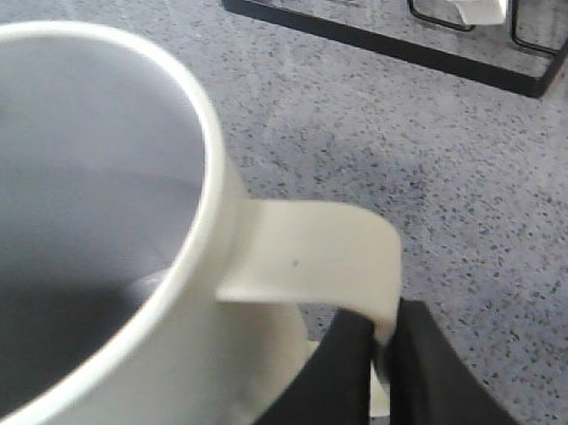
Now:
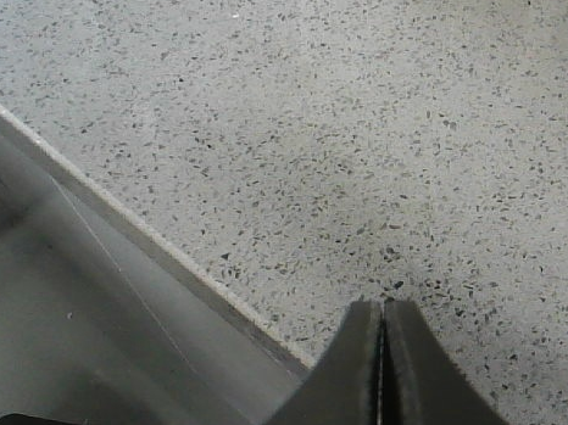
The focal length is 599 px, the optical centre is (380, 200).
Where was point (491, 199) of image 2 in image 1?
out of view
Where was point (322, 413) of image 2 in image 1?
on the gripper
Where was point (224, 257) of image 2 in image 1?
out of view
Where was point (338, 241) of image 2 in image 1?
out of view
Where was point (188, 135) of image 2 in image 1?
out of view
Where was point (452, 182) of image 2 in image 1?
out of view
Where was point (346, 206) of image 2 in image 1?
out of view
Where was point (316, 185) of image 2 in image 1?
out of view
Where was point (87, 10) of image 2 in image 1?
out of view
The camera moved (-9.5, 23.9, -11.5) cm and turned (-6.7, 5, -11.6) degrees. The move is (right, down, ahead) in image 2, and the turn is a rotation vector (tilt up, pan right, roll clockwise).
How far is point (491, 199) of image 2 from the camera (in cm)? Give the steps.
Same point in image 1: out of view, so can't triangulate
Depth by eye ≈ 24.4 cm
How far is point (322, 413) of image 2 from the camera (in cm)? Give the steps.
Same point in image 1: it moves with the camera, so can't triangulate
Depth by eye ≈ 7.5 cm
